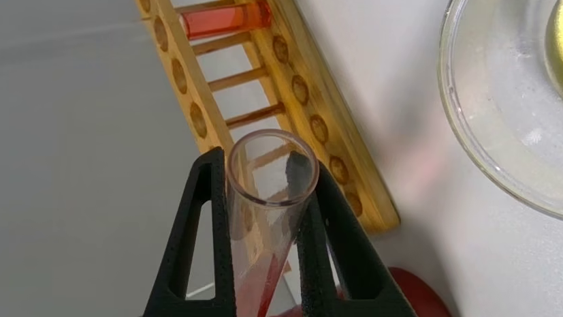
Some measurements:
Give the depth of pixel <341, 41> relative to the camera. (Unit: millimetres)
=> 263
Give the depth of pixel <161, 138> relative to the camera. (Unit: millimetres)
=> 455
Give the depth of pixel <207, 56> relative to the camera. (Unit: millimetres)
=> 441
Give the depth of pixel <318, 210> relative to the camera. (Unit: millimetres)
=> 109
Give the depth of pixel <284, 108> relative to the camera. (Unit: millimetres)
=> 314
